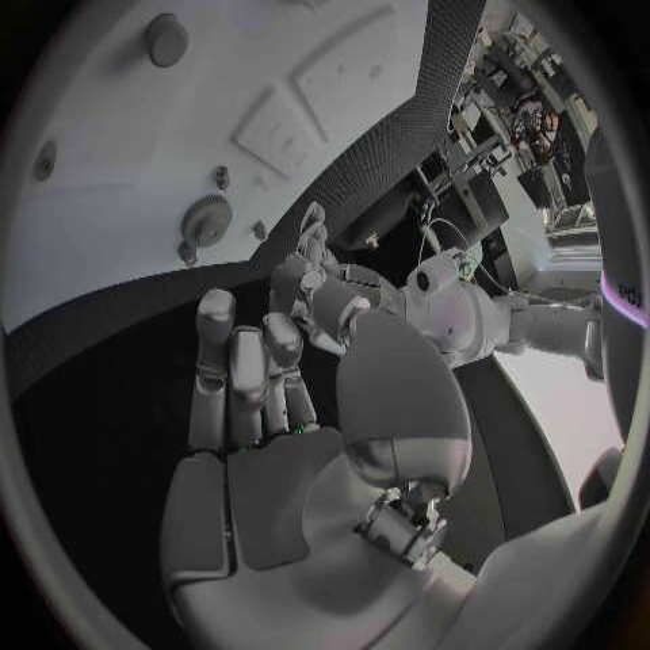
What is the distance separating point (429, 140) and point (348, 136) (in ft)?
1.146

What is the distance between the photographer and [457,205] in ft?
2.935

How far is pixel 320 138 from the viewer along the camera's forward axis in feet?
0.600

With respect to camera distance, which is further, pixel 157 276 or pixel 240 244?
pixel 240 244

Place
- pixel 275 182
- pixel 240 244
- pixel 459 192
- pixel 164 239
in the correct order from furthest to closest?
pixel 459 192 → pixel 240 244 → pixel 275 182 → pixel 164 239

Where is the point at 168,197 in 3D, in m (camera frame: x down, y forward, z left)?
(-0.091, 0.114, 0.135)

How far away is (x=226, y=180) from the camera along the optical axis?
0.141 m

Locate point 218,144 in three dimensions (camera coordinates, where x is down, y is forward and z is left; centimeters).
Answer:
(-12.3, 11.2, 8.6)

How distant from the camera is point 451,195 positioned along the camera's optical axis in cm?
91.1

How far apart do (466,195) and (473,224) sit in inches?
5.82

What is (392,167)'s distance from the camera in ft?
1.312

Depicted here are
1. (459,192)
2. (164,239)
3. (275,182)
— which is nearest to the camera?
(164,239)

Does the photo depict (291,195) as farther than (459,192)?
No

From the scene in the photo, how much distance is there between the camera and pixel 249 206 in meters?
0.216

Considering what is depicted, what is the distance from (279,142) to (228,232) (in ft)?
0.412

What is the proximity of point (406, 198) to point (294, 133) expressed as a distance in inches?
56.85

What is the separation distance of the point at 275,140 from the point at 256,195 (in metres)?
0.075

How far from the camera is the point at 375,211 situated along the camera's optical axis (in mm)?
1216

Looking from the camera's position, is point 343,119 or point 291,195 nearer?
point 343,119

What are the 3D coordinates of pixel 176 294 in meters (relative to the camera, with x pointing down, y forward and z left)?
(-0.040, 0.249, 0.241)

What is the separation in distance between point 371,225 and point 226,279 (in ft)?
4.190

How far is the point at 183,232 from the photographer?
15.5 cm

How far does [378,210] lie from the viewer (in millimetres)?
1214
